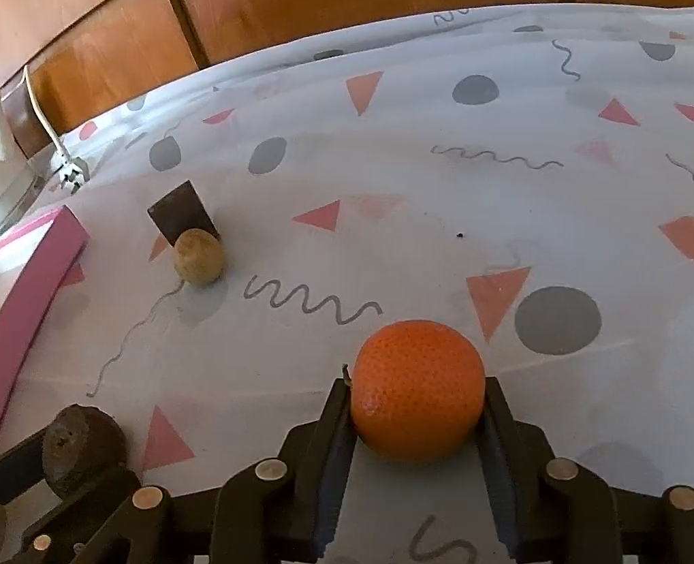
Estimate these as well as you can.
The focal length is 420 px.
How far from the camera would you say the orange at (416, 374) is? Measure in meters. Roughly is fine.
I'd say 0.10 m.
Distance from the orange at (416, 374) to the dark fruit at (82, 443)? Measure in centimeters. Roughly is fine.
It comes to 12 cm.
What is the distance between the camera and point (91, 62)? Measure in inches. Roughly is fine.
The depth is 15 in.
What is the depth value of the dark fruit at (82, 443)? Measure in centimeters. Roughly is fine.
Approximately 12 cm.
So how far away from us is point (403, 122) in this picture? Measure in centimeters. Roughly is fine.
Looks like 24 cm.
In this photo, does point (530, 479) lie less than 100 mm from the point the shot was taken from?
yes
